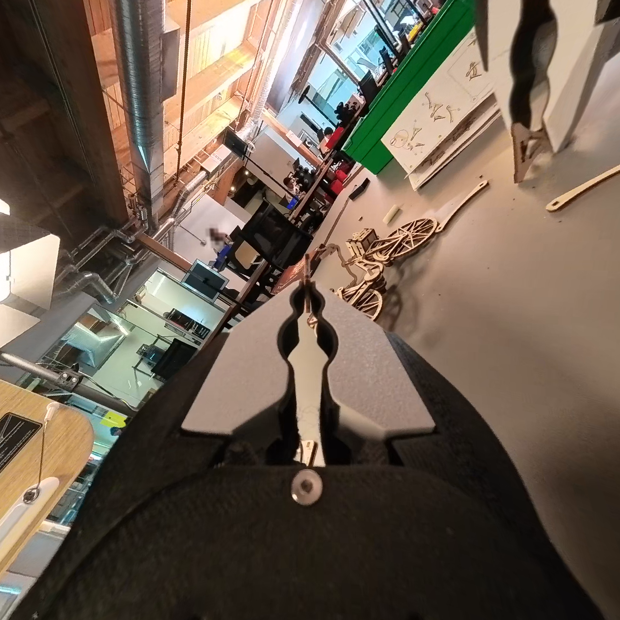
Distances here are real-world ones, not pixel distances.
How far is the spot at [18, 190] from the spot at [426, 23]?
5.85 m
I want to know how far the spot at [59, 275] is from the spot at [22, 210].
1.00 m
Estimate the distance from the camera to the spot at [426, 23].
3.75 m
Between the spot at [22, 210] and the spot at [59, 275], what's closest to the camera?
the spot at [22, 210]
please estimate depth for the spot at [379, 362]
0.08 m
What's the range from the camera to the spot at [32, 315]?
0.58 m
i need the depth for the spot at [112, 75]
2.83 m
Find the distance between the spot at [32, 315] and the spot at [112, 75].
3.73 m
